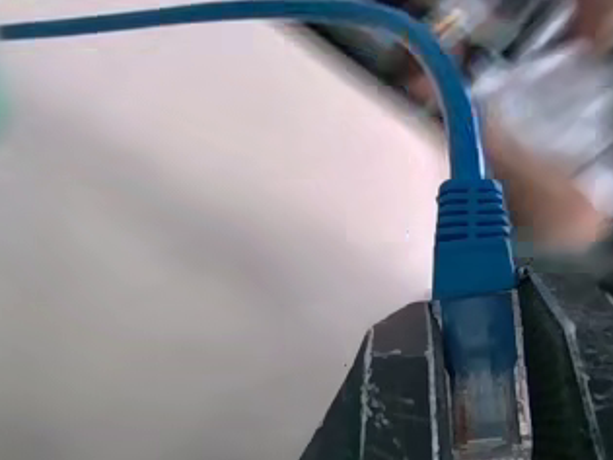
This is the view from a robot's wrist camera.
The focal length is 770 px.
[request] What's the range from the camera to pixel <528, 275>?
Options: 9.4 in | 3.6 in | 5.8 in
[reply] 3.6 in
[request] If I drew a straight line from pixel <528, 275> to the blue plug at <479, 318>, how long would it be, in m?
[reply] 0.008 m.
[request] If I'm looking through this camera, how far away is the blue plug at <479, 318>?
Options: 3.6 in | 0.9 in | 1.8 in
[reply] 3.6 in
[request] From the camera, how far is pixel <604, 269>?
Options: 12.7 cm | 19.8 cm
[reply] 19.8 cm
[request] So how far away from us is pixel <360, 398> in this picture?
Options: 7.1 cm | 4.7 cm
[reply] 7.1 cm
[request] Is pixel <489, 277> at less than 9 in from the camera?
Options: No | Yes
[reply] Yes
